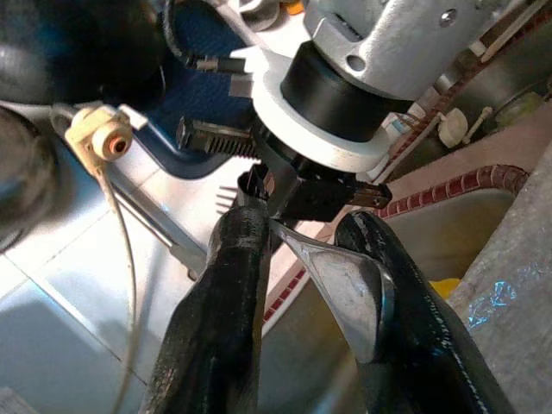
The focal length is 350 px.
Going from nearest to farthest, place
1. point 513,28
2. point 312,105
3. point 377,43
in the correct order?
1. point 377,43
2. point 312,105
3. point 513,28

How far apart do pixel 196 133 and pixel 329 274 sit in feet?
0.357

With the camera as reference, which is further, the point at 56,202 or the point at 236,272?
the point at 56,202

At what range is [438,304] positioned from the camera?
64 millimetres

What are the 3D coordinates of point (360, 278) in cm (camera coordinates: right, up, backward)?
(1.6, -1.4, -7.0)

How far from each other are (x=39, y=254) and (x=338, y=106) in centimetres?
51.9

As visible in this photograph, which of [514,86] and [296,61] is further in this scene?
[514,86]

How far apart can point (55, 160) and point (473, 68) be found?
772 millimetres

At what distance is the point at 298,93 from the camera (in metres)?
0.137

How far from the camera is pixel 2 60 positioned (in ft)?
1.290

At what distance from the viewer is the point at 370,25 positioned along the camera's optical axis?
0.112 meters

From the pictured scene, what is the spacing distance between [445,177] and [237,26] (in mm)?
488

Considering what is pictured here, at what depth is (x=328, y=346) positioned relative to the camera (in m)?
0.495

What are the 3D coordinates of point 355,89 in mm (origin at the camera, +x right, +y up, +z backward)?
(29, 44, -128)

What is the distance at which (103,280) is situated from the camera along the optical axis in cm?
51.2

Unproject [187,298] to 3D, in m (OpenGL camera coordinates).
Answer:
(-0.017, -0.017, -0.064)

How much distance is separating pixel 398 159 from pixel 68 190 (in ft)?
1.714

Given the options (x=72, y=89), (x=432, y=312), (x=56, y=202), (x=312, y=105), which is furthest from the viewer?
(x=56, y=202)

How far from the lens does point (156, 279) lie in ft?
1.746

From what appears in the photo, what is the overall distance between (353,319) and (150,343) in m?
0.514

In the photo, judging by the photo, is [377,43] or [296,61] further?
[296,61]

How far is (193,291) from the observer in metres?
0.065

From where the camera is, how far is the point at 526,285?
144mm
